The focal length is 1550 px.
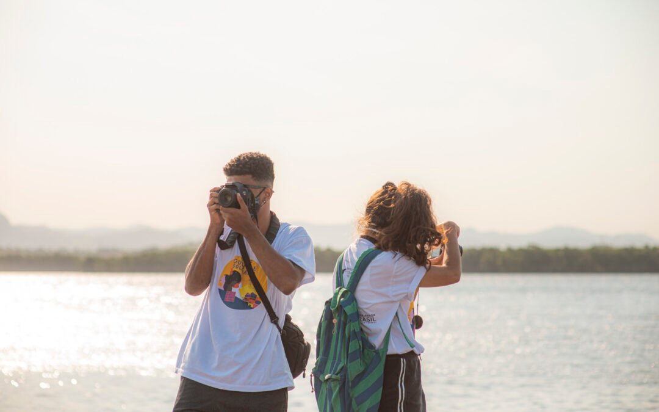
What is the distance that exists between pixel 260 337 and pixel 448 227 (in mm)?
1075

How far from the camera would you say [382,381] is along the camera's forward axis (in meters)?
6.69

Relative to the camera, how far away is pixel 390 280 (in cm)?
691

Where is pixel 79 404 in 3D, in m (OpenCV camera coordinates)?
(-3.19, 2.53, 19.73)

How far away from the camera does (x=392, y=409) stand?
263 inches

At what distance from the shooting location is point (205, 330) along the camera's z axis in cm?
689

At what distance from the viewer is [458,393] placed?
893 inches

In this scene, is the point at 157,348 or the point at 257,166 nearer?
the point at 257,166

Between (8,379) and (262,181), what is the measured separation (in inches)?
668

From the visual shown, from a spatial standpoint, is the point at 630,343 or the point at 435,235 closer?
the point at 435,235

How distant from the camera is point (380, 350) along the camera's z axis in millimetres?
6719

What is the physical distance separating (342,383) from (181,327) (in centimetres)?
3898

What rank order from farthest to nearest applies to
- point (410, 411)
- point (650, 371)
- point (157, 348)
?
1. point (157, 348)
2. point (650, 371)
3. point (410, 411)

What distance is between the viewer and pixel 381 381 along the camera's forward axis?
21.9 feet

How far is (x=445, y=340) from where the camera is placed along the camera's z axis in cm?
3884

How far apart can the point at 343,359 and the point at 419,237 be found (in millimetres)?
634

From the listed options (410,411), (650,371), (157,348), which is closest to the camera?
(410,411)

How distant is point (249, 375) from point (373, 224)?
3.15ft

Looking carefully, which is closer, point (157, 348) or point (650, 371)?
point (650, 371)

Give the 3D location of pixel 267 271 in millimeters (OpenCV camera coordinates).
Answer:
(-269, 286, 6730)

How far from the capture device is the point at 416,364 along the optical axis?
686cm

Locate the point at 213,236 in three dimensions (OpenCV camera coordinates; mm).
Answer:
(-519, 137, 6969)

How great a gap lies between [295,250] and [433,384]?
17574 millimetres
